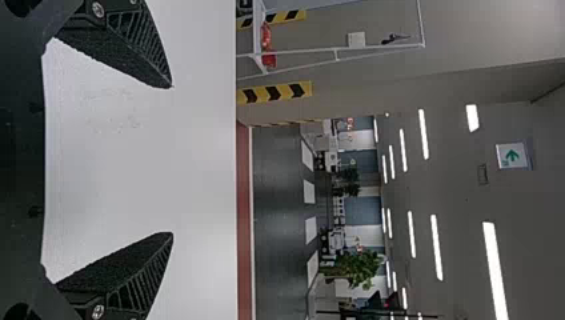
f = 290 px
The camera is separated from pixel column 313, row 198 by 829 centimeters.
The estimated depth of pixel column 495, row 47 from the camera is 195 centimeters.
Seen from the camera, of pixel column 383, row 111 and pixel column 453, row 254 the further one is pixel column 453, row 254.
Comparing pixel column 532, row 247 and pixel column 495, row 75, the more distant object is pixel column 532, row 247.
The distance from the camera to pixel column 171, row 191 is 37 centimeters.
